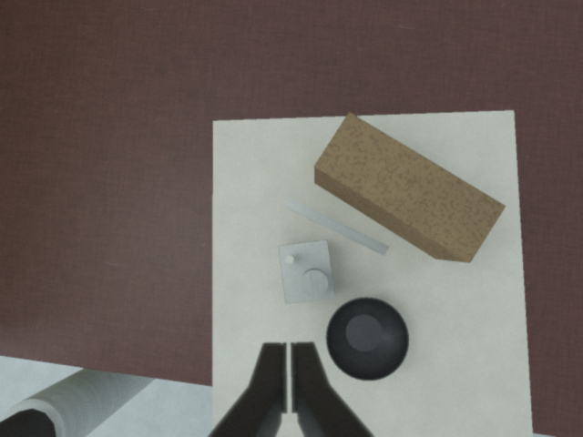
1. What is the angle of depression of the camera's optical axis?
about 84°
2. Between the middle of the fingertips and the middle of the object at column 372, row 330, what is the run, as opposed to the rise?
about 103 mm
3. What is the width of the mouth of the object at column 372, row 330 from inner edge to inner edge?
about 95 mm
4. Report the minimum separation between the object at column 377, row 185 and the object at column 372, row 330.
about 79 mm
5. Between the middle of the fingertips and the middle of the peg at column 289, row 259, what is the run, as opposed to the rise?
about 27 mm
